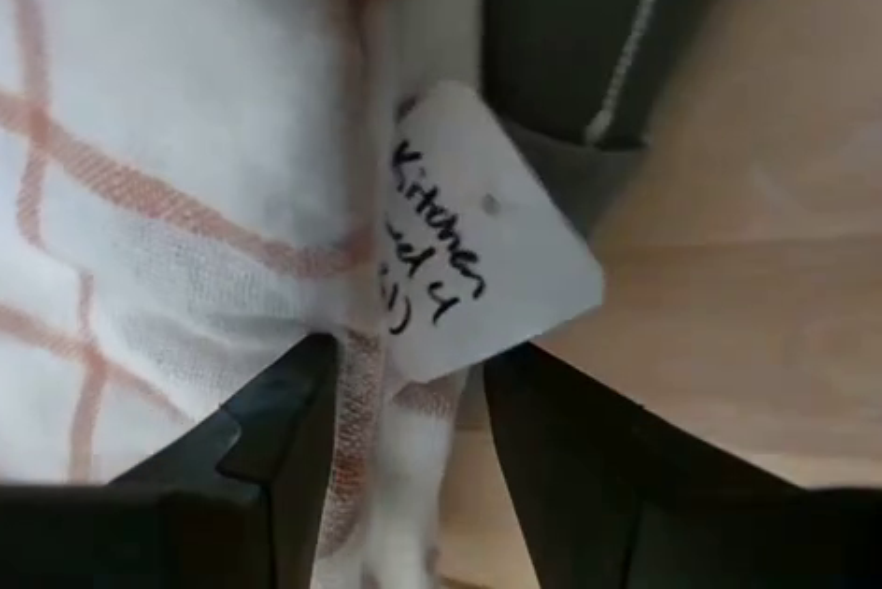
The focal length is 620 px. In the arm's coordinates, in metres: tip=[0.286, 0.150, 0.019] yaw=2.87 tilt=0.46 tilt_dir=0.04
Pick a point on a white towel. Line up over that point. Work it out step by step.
White towel: at (367, 391)
Going straight down, the gripper lands at: (419, 358)
Error right in the picture ≈ -0.008 m
Error up in the picture ≈ -0.006 m
Picture right, in the arm's axes = (cos(yaw), sin(yaw)) = (cos(2.87), sin(2.87)) = (-0.963, 0.268)
Picture up, in the arm's axes = (-sin(yaw), cos(yaw)) = (-0.268, -0.963)
Move = error right × picture right + error up × picture up = -0.008 × (-0.963, 0.268) + (-0.006) × (-0.268, -0.963) = (0.009, 0.004) m
New position = tip + move = (0.286, 0.150) + (0.009, 0.004) = (0.295, 0.154) m
Distance to move = √(0.009² + 0.004²) = 0.010 m
Lined up to begin with (within 0.02 m)? 0.010 < 0.02, so yes
